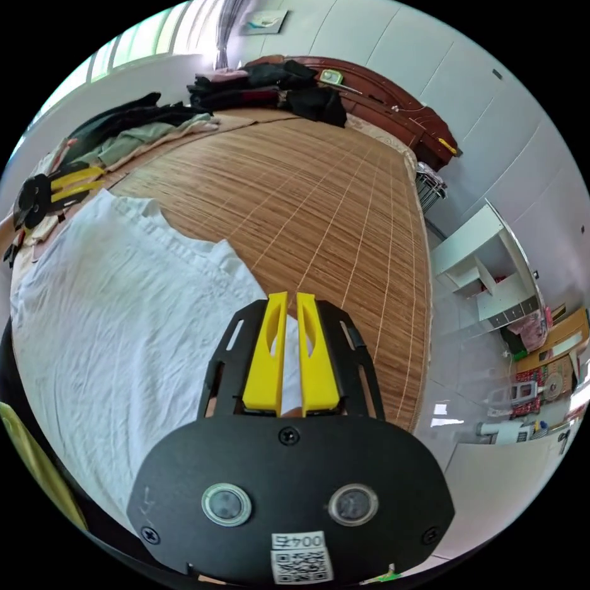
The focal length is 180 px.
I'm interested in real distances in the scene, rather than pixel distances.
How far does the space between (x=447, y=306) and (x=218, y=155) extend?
74.65 inches

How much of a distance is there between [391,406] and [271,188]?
43.9 cm

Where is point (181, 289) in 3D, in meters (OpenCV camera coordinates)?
(-0.139, -0.008, 0.188)

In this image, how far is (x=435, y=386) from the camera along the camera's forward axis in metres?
0.87

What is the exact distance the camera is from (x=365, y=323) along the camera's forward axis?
0.24 m

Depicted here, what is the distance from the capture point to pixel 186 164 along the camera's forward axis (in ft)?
1.03

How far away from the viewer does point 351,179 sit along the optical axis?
44.0 centimetres

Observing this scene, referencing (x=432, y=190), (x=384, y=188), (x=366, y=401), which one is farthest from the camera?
(x=432, y=190)

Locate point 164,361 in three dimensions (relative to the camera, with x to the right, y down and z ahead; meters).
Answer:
(-0.139, 0.069, 0.147)

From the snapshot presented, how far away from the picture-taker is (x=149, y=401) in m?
0.12

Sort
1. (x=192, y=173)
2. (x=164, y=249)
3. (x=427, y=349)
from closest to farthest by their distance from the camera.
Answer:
1. (x=164, y=249)
2. (x=427, y=349)
3. (x=192, y=173)

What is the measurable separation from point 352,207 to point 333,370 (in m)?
0.39

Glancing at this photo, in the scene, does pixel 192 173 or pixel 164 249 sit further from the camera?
pixel 192 173

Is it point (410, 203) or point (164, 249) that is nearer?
point (164, 249)

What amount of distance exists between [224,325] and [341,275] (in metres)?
0.18

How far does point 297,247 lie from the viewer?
27.0 cm

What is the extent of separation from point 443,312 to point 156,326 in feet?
5.86

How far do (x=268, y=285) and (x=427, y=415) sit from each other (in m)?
1.30

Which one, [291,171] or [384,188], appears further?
[384,188]

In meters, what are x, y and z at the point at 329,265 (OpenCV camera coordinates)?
(0.055, -0.047, 0.270)

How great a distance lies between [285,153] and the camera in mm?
429

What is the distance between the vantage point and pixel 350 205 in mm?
367

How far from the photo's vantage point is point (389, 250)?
328mm
